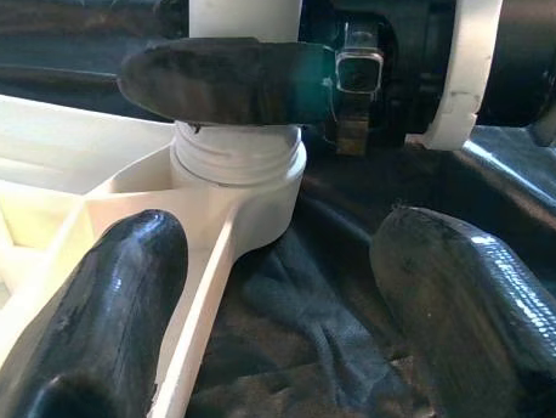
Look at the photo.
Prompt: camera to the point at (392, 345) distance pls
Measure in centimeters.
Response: 16.1 cm

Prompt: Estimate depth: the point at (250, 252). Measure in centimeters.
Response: 18.5 cm

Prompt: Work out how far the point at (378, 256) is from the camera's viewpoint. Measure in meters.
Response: 0.100 m

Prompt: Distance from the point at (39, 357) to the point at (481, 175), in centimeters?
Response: 20.4 cm

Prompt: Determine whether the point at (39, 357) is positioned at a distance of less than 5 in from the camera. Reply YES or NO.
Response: YES

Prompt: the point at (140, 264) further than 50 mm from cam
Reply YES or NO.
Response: YES

